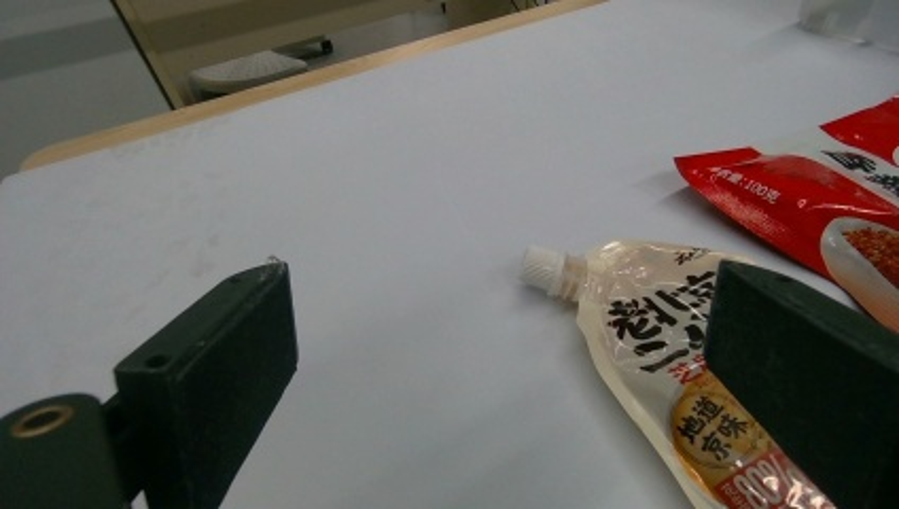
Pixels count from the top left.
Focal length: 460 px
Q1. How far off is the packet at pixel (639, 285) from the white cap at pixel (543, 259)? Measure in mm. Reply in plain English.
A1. The straight-line distance between the white cap at pixel (543, 259) and the packet at pixel (639, 285) is 45 mm.

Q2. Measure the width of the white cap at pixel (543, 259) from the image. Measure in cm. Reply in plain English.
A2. The breadth of the white cap at pixel (543, 259) is about 1.8 cm.

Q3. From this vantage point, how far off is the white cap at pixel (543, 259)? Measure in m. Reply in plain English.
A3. The white cap at pixel (543, 259) appears at a camera distance of 0.198 m.

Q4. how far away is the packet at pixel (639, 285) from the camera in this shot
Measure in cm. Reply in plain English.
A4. From the viewpoint of this photo, the packet at pixel (639, 285) is 20.3 cm away.

